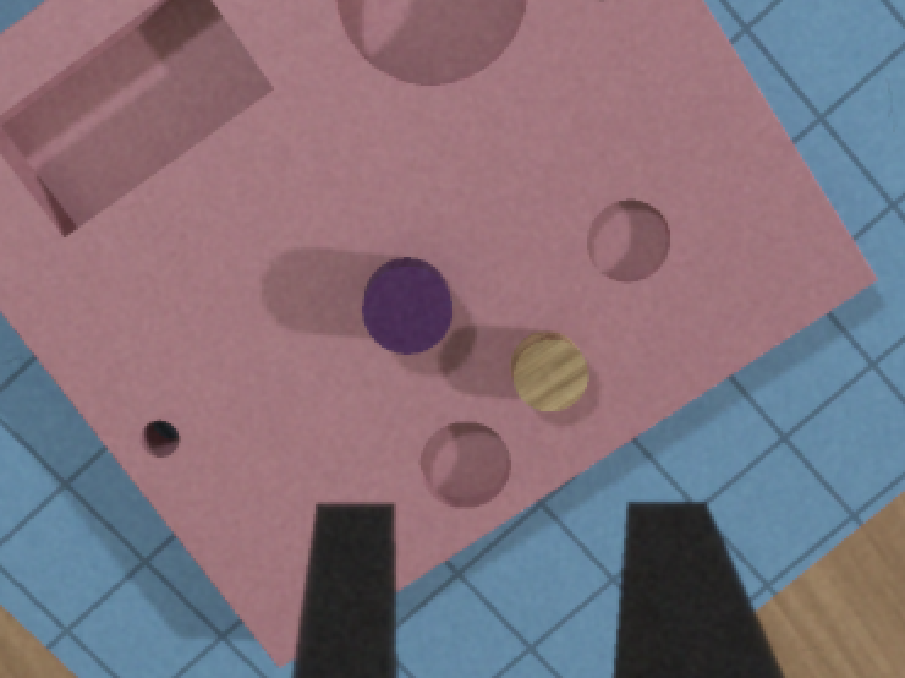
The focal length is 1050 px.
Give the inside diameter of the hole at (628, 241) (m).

Roughly 0.02 m.

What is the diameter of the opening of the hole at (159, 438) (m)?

Roughly 0.01 m.

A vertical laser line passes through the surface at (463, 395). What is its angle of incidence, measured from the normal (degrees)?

Roughly 0°.

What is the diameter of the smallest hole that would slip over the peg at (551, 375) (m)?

Roughly 0.02 m.

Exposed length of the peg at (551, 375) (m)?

Roughly 0.01 m.

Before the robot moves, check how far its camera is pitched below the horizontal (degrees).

Roughly 75°.

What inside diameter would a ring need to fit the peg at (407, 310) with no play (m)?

Roughly 0.02 m.

